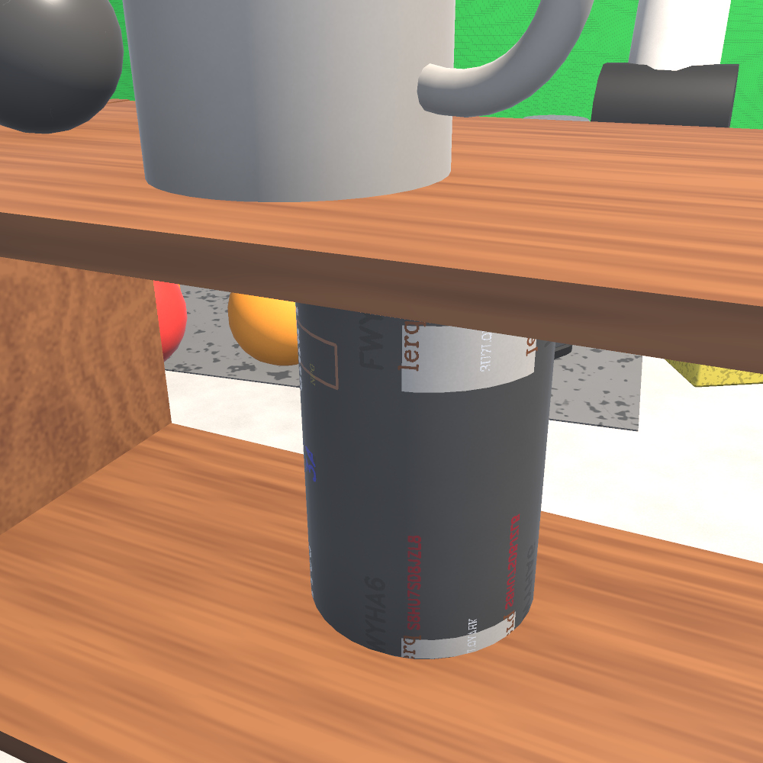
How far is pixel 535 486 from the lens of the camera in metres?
0.268

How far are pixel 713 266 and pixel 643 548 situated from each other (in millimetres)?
235

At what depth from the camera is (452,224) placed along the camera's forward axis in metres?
0.154

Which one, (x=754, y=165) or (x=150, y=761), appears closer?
(x=754, y=165)

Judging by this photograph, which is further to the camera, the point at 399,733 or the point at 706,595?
the point at 706,595

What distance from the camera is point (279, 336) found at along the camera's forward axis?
1.642 ft

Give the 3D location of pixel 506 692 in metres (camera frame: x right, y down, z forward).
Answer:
(0.041, 0.102, 0.267)

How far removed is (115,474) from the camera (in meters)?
0.396

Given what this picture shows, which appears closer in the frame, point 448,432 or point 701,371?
point 448,432

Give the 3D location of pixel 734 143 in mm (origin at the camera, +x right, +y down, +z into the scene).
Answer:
(105, -71, 242)

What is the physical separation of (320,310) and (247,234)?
0.296 ft

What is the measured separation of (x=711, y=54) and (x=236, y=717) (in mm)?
678

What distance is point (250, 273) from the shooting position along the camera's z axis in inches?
5.72

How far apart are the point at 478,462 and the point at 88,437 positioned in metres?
0.223

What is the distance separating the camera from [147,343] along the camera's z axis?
0.416 meters

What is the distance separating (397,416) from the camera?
0.777 ft

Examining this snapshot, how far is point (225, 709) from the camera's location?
262 mm
